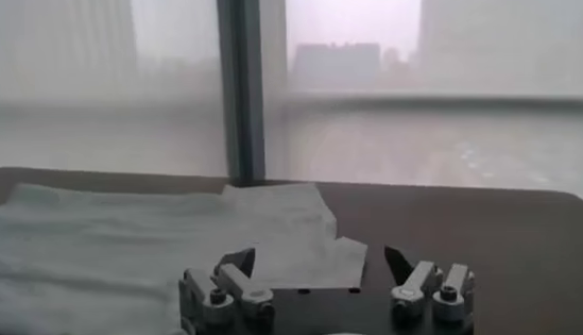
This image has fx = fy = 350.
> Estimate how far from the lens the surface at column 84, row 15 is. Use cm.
74.7 centimetres.
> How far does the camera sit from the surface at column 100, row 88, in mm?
785 millimetres.
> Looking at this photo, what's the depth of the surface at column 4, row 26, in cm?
Looks like 78.2 centimetres.
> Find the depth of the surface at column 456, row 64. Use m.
Its depth is about 0.661 metres.
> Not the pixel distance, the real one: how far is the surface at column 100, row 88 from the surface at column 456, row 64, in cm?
Approximately 74.8 centimetres.
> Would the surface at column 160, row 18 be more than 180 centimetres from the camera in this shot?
no
